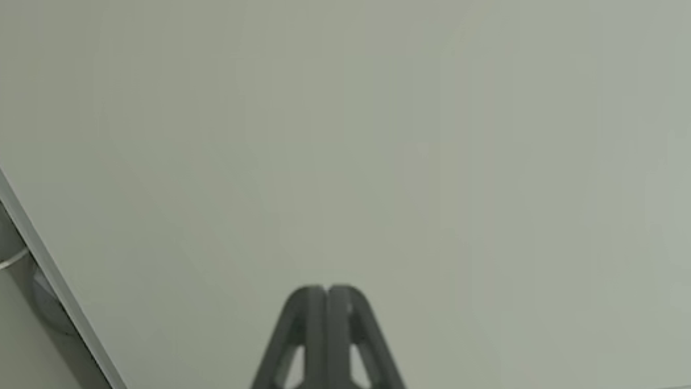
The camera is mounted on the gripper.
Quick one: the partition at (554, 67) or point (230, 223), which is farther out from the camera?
Point (230, 223).

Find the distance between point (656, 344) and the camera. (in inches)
Around 30.8 in.

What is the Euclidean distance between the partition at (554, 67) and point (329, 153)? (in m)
Around 0.234 m.

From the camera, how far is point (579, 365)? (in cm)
Around 80.7 cm.

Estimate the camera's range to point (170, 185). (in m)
Around 0.701 m.

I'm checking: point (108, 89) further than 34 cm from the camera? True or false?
True.

